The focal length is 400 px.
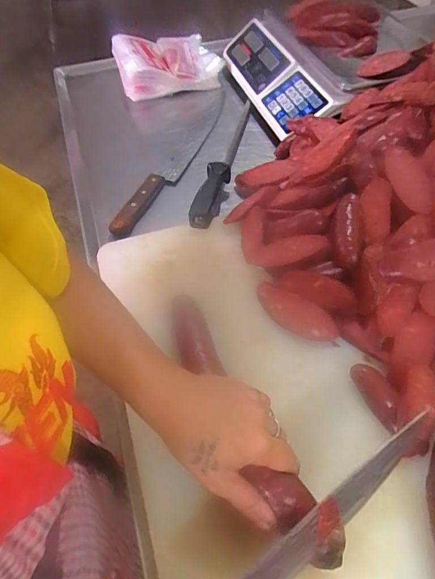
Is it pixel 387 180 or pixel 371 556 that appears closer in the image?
pixel 371 556

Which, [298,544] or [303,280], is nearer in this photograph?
[298,544]

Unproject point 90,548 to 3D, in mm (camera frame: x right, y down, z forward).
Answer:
(-100, 205, 316)

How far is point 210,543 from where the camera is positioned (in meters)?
0.33

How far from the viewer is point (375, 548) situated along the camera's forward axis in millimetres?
324

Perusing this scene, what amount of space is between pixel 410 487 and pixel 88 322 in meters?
0.31

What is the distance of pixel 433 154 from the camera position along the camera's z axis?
1.498 feet

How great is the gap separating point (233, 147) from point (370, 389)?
0.49 meters

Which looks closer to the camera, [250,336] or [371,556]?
[371,556]

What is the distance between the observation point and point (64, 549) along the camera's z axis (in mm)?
296

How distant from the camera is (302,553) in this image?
0.963 feet

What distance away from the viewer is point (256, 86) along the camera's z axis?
722 mm

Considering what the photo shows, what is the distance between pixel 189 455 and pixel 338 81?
61.3 centimetres

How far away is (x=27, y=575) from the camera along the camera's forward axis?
23.1 cm

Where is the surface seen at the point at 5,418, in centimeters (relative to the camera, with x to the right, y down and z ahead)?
(-10.7, 6.5, 20.2)

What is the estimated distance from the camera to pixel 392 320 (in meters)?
0.41

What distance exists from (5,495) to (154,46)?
0.83 metres

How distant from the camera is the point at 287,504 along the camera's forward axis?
30.6 centimetres

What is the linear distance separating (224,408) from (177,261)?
0.24 metres

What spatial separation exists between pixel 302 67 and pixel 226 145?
18.4cm

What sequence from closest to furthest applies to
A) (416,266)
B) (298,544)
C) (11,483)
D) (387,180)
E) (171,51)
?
1. (11,483)
2. (298,544)
3. (416,266)
4. (387,180)
5. (171,51)

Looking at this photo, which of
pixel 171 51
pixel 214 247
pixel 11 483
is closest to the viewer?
pixel 11 483

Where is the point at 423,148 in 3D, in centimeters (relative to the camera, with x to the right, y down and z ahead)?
(24.3, -16.6, 47.2)
